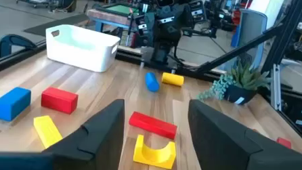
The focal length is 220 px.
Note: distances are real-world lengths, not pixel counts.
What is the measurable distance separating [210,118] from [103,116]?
0.04m

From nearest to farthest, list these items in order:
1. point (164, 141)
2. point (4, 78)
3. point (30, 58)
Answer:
point (164, 141)
point (4, 78)
point (30, 58)

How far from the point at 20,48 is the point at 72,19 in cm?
380.2

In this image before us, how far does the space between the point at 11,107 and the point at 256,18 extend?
2000 millimetres

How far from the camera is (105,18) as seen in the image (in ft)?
5.76

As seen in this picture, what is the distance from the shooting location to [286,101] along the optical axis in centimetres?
79.4

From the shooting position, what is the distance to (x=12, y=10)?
13.704 ft

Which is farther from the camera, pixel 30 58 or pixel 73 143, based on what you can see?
pixel 30 58

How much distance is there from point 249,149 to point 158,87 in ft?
1.75

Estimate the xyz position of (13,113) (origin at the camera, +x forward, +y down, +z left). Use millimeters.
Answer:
(355, 47, 229)

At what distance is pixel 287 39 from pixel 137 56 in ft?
1.62

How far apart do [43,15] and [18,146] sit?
477.9cm

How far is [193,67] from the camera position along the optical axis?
793 millimetres

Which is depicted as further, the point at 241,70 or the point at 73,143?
the point at 241,70

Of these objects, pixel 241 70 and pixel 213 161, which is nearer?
pixel 213 161

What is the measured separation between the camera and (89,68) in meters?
0.61

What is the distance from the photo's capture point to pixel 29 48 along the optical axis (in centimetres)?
60.8

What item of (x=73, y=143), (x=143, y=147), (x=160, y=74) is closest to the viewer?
(x=73, y=143)

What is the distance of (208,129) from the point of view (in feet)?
0.28

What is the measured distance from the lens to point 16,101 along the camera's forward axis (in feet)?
1.17

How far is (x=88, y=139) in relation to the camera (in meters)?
0.07

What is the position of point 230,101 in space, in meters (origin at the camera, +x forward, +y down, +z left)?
(0.651, 0.048, -0.230)

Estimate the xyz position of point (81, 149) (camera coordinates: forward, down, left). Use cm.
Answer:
(6.0, 1.8, 1.9)
